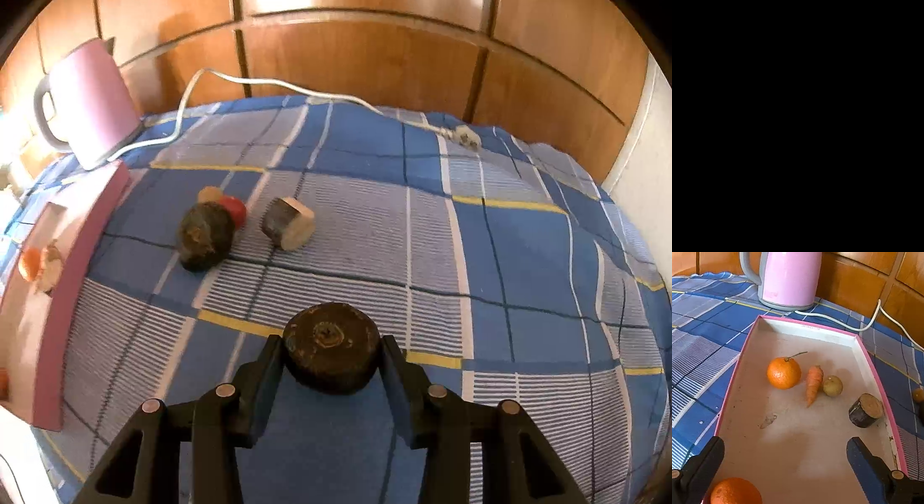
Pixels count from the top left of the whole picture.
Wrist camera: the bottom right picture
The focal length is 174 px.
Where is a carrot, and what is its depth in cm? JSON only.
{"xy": [813, 383], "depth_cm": 20.8}
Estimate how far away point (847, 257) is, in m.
0.374
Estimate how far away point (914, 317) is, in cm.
39.2
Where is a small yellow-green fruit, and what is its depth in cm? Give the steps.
Location: (832, 386)
Edge pixels: (832, 375), (832, 397)
Apparent span = 397 - 375 = 22 px
Physical span ≈ 2.7 cm
Depth = focal length * physical span / apparent span = 174 * 2.7 / 22 = 21.4 cm
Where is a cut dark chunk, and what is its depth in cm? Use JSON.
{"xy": [865, 410], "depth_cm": 17.7}
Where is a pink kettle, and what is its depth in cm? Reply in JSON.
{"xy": [789, 260], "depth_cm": 28.7}
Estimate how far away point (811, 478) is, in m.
0.146
